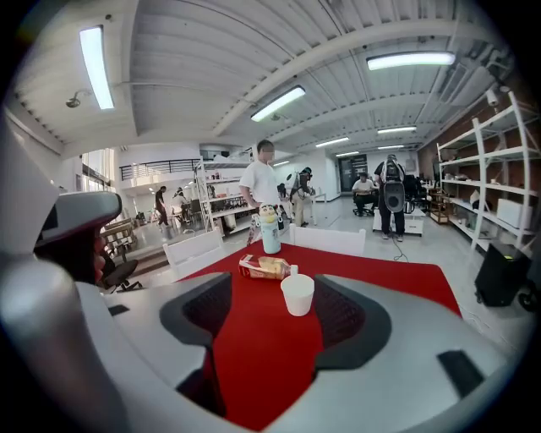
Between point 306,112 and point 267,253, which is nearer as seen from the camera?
point 267,253

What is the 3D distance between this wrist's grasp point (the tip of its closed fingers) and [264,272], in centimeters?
27.8

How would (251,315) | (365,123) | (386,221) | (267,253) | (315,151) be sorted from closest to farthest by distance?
1. (251,315)
2. (267,253)
3. (386,221)
4. (365,123)
5. (315,151)

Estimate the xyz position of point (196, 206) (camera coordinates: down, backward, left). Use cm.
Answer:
(-24.4, -385.1, 247.3)

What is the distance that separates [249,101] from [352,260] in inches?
104.56

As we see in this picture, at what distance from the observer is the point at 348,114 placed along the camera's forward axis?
7.654ft

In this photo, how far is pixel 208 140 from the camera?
10.078 feet

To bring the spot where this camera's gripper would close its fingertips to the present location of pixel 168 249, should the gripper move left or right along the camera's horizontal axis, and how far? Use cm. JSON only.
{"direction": "left", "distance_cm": 56.0}

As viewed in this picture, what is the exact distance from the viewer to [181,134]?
2425 millimetres

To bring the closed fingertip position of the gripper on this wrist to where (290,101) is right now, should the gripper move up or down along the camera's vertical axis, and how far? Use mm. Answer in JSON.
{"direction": "up", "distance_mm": 1912}

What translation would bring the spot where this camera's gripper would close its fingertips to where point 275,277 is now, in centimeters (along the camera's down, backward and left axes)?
(13.3, -24.3, -2.0)

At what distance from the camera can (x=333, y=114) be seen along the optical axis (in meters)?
2.55

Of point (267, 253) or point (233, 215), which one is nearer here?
point (267, 253)

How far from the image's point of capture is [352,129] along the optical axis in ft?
11.68

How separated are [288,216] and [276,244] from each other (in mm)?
3675

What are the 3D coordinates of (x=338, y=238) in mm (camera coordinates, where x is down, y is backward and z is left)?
(107, -508, -290)

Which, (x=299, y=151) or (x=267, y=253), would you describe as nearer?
(x=267, y=253)

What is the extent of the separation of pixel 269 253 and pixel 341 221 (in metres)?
3.25

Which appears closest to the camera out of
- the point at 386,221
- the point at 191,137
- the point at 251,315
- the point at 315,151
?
the point at 251,315

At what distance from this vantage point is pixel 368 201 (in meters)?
3.15

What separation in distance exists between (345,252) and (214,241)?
2.480ft

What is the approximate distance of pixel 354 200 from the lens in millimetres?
3323

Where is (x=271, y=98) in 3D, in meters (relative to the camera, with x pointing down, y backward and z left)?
(-2.283, -2.000, -0.007)

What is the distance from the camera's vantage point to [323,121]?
2.80 metres

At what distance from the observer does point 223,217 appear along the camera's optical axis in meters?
3.01

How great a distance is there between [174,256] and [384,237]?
111.63 inches

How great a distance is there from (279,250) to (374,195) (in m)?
3.96
